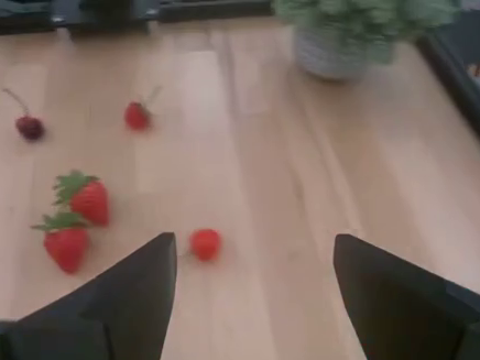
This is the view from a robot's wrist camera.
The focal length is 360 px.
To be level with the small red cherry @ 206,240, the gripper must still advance 0.15 m.
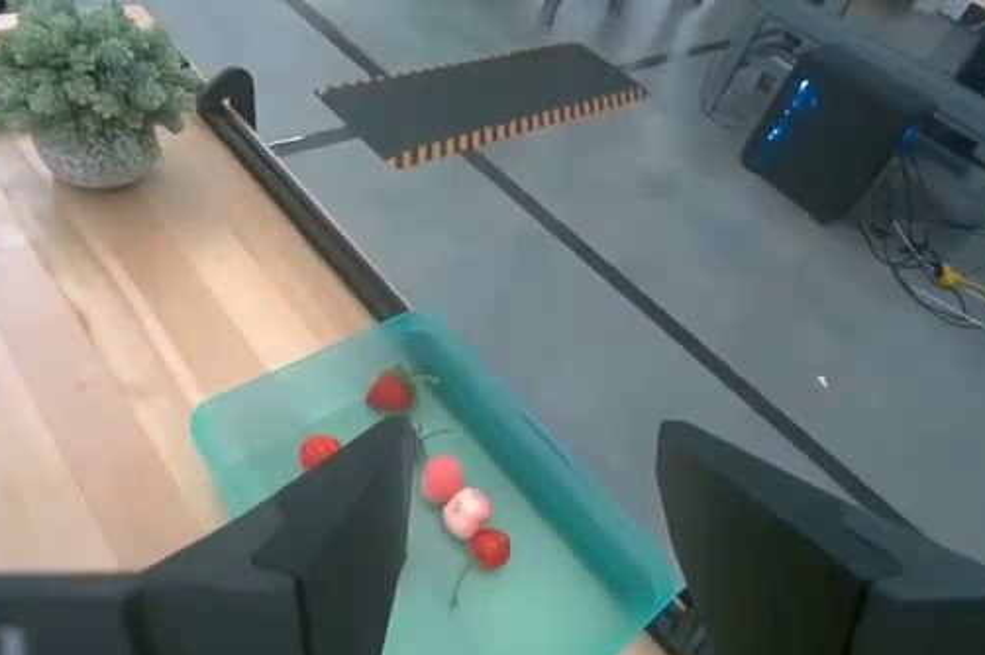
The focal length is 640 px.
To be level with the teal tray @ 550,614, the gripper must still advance 0.23 m.
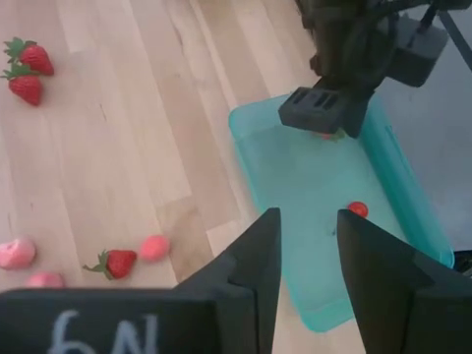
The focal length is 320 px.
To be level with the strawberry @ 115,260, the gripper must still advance 0.19 m.
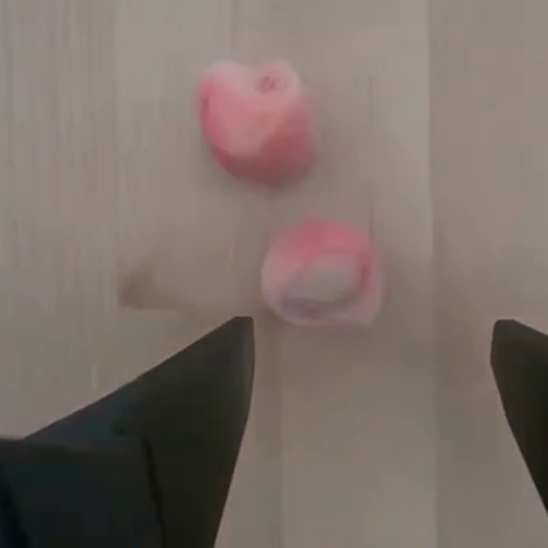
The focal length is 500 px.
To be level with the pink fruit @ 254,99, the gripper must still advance 0.03 m.
